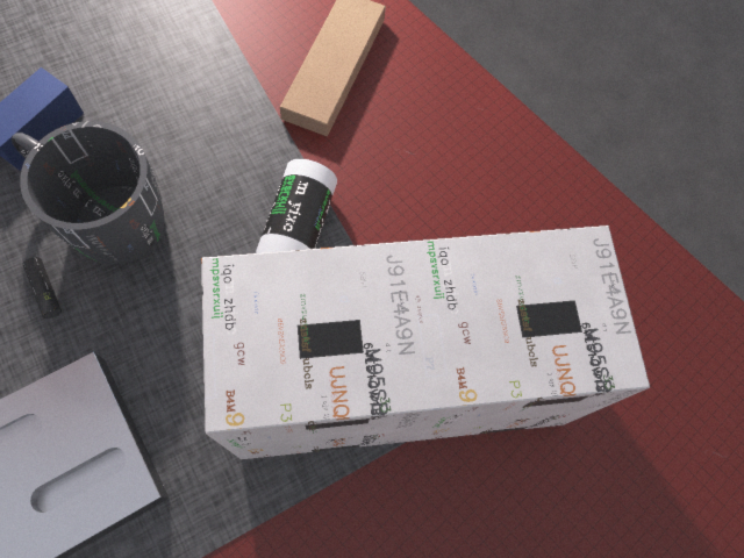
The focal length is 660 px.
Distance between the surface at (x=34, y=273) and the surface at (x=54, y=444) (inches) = 6
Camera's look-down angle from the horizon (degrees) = 69
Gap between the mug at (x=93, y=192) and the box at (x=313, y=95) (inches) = 5
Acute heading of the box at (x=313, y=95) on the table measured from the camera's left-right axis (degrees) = 69
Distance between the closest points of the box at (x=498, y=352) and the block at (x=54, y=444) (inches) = 2
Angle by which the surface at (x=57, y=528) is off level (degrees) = 0
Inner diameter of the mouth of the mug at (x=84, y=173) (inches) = 3
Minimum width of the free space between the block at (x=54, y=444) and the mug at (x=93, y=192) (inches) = 3
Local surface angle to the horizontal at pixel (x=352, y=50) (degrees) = 0
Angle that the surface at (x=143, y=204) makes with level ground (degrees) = 89
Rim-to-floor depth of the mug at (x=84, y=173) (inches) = 3
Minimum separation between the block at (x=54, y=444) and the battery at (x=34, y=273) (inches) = 2
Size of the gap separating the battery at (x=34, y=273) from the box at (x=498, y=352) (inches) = 5
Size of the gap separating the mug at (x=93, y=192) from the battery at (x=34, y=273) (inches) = 1
